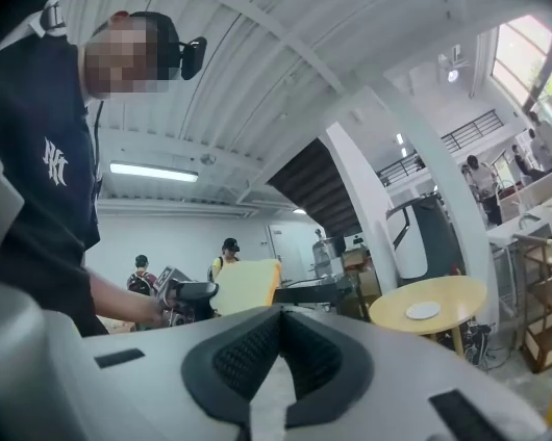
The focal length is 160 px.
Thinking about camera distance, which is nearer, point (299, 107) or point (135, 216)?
point (299, 107)

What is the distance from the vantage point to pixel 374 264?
4.372 feet

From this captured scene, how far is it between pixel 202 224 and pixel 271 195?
157.1 cm

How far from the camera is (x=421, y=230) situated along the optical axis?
45.92 inches

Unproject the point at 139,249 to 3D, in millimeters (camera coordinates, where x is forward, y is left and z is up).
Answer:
(2205, 2357, -454)

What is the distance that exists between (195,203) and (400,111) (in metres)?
3.228

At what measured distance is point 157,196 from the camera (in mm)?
2479

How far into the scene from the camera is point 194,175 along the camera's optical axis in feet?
6.191

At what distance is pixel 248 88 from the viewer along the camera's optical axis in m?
1.296

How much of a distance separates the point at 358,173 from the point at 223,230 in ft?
8.891

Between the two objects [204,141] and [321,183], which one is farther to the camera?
[321,183]

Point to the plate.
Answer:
[422, 311]

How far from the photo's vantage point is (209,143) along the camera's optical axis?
6.132 feet

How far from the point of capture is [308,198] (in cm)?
292.3

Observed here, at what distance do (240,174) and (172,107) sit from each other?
4.806 feet

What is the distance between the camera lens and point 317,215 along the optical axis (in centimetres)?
321.2

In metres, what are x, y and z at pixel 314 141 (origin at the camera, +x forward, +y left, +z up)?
(2.094, -0.530, 1.123)

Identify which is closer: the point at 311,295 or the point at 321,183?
the point at 311,295
